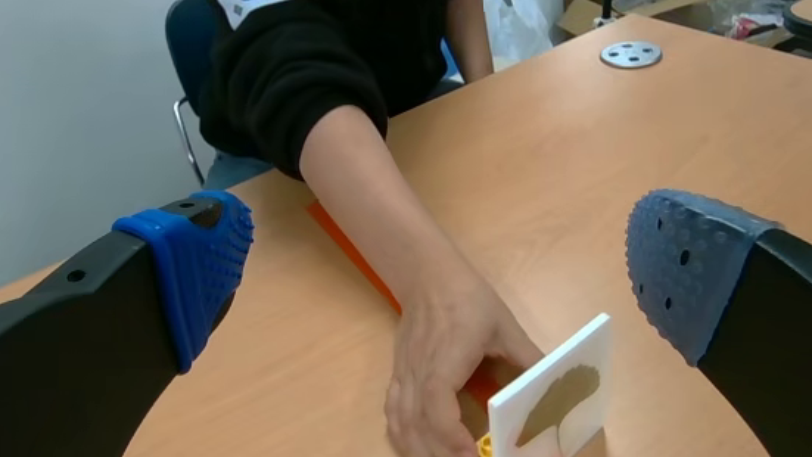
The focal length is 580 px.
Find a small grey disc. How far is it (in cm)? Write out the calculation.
Position in the image: (627, 55)
Endpoints: (600, 55), (662, 55)
Size in the image = 662 - 600 = 62 px
Actual size ≈ 7.7 cm
Distance = focal length * actual size / size in the image = 580 * 7.7 / 62 = 72.0 cm
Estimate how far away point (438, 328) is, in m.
0.37
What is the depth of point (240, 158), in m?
0.86
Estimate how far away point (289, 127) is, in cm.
51.0
